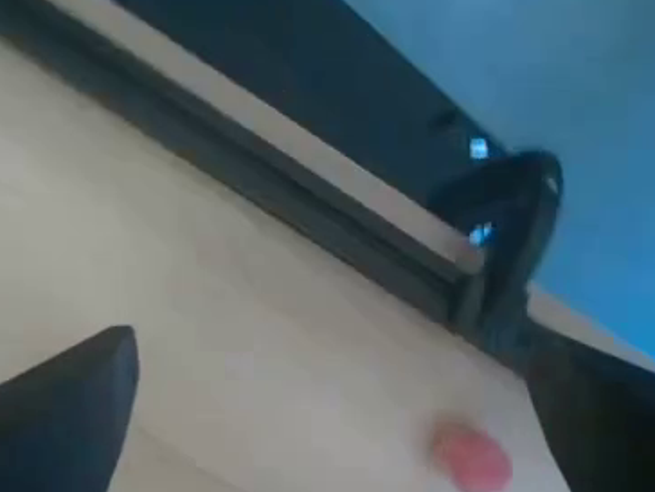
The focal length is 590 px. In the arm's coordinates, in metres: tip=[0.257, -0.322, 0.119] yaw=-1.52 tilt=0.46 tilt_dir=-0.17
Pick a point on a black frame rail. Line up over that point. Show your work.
Black frame rail: pixel (249, 155)
Going straight down, the gripper lands at: (277, 348)
Gap right in the image ≈ -0.011 m
Gap up in the image ≈ 0.072 m
Image right, in the arm's axes = (cos(yaw), sin(yaw)) = (cos(-1.52), sin(-1.52)) = (0.051, -0.999)
Image up, in the arm's axes = (-sin(yaw), cos(yaw)) = (0.999, 0.051)
Move = gap right * image right + gap up * image up = -0.011 * (0.051, -0.999) + 0.072 * (0.999, 0.051) = (0.071, 0.015) m
New position = tip + move = (0.257, -0.322) + (0.071, 0.015) = (0.328, -0.307) m
Distance to move = sqrt(0.071^2 + 0.015^2) = 0.073 m
Lined up to begin with (within 0.02 m)? 0.073 >= 0.02, so no
